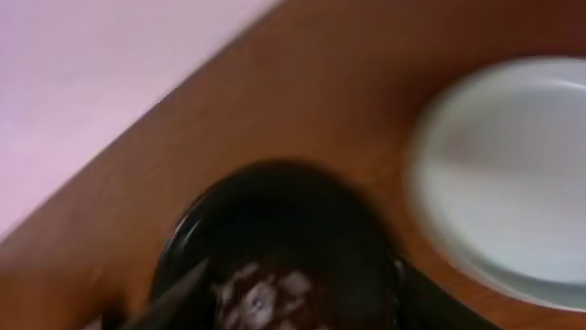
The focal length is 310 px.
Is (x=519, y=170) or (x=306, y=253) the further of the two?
(x=306, y=253)

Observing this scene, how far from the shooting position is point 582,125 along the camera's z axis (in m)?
0.25

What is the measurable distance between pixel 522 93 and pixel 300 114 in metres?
0.24

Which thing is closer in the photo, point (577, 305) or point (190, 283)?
point (190, 283)

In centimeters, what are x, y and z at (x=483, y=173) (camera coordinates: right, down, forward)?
(17.3, 0.8, 27.6)

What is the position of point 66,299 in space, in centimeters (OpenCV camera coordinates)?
(-43.1, 25.6, 57.6)

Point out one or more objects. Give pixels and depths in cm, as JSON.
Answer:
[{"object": "tray", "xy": [276, 201], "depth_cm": 37.5}, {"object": "stacked plates", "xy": [522, 176], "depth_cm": 26.0}]

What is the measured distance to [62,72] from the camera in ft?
1.52

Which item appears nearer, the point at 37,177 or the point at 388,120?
the point at 388,120

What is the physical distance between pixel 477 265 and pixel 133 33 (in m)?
0.53

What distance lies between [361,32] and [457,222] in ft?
0.85

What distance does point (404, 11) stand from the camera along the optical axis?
0.37 meters

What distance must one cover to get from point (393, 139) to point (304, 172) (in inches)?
4.31

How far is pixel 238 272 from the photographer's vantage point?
0.38m

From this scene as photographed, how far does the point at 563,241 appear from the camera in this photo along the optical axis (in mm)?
234

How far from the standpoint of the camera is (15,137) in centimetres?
52.9

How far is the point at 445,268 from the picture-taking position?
0.27 meters

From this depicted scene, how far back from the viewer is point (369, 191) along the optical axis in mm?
326
